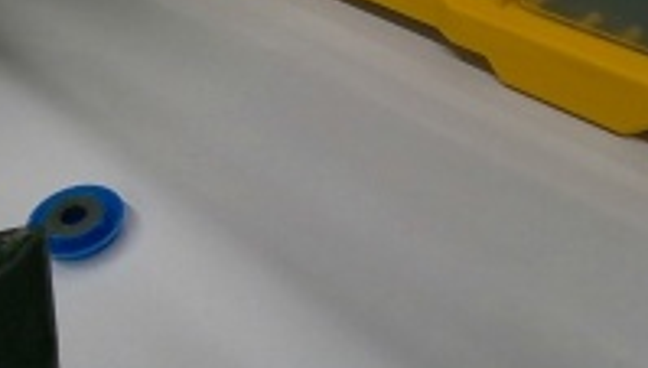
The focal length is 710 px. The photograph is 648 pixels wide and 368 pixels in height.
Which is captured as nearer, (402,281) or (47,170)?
(402,281)

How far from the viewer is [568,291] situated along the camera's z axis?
19.6cm

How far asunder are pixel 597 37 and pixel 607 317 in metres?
0.102

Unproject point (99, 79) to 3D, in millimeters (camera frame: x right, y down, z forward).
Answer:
(-88, -41, 279)

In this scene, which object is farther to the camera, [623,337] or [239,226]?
[239,226]

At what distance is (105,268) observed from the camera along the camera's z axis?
0.210m

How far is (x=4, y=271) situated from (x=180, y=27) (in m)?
0.239

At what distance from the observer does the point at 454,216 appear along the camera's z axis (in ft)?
0.715

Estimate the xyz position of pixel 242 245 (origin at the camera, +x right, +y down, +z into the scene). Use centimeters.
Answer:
(-2.5, 1.9, 21.4)

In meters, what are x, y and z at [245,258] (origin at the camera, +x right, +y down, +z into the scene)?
(-0.023, 0.022, 0.210)

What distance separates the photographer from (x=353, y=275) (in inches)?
8.01

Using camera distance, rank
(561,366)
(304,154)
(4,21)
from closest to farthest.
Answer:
1. (561,366)
2. (304,154)
3. (4,21)

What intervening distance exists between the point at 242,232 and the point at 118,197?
0.150 ft

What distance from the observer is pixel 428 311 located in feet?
0.635

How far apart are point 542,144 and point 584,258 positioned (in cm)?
5.0

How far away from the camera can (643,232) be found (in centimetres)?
20.9

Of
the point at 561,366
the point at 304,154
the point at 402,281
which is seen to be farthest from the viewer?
the point at 304,154

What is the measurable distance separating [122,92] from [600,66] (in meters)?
0.173

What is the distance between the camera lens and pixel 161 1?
321mm

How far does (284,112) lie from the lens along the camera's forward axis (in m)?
0.259

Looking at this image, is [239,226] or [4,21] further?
[4,21]

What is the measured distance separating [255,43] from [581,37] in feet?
0.413

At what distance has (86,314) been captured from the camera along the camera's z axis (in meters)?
0.198
